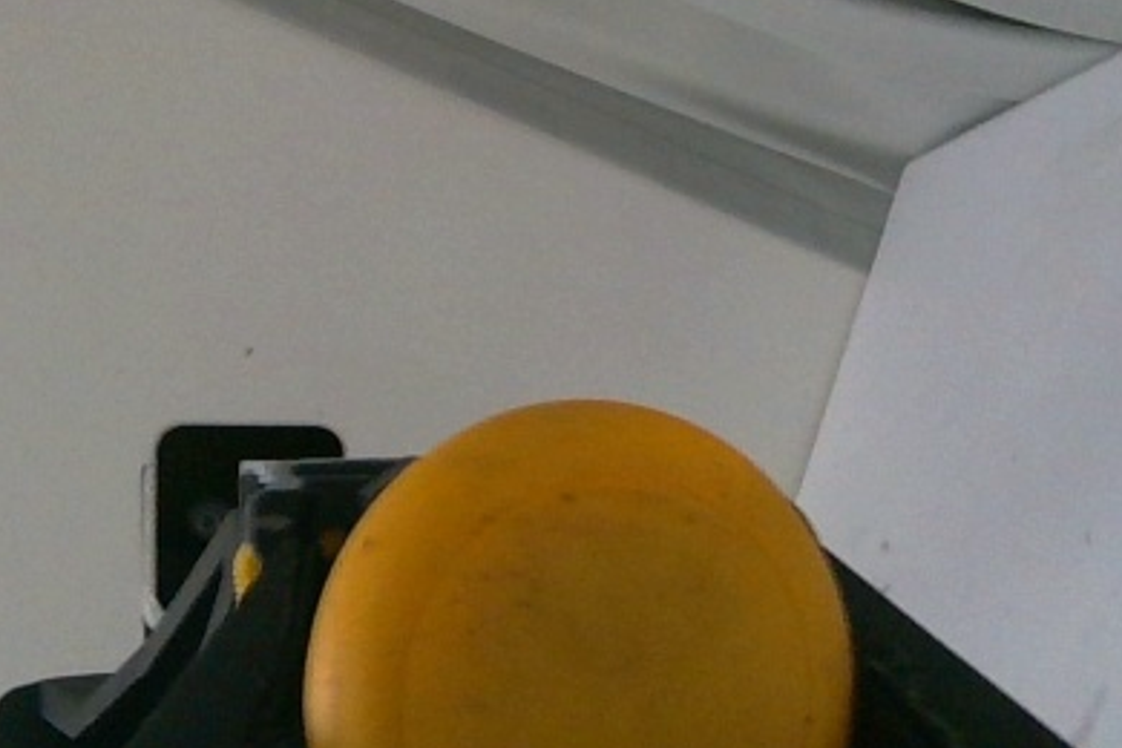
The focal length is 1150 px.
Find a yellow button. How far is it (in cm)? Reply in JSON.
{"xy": [579, 683], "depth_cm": 7.4}
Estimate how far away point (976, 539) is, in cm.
60.4
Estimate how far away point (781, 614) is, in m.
0.076
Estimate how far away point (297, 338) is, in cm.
81.8
